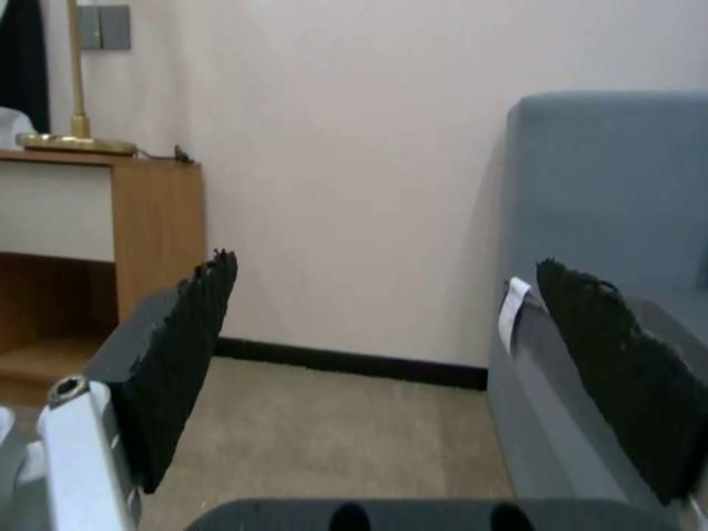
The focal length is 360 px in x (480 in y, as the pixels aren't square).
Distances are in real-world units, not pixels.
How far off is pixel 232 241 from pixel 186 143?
25.4cm

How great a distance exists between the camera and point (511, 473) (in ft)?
2.20

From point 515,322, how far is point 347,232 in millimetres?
514

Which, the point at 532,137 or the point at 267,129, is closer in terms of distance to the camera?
the point at 532,137

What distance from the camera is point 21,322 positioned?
91.2 cm

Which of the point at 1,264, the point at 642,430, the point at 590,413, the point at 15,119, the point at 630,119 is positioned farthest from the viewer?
the point at 15,119

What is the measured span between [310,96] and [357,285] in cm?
41.1

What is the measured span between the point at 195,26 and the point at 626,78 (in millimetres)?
1123

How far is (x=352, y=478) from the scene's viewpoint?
69.3cm

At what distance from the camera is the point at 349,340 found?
1039mm

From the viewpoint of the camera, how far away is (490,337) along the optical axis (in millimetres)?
980

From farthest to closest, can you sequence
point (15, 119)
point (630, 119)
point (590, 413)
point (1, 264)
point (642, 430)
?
point (15, 119)
point (1, 264)
point (630, 119)
point (590, 413)
point (642, 430)

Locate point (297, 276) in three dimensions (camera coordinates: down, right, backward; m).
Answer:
(0.018, -0.165, -1.041)

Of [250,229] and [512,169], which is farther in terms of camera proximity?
[250,229]

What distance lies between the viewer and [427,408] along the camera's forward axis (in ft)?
2.98

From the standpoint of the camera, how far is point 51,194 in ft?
2.42

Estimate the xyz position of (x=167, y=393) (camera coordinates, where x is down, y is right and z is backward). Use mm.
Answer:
(22, -44, -83)

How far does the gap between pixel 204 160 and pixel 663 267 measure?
1.13m

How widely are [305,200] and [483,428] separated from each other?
63.9cm

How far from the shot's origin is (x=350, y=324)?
103.3 centimetres

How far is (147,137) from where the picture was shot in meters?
1.07

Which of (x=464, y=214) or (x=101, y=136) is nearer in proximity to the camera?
(x=464, y=214)

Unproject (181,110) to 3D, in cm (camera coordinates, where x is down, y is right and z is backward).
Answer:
(-34.3, -50.6, -104.1)
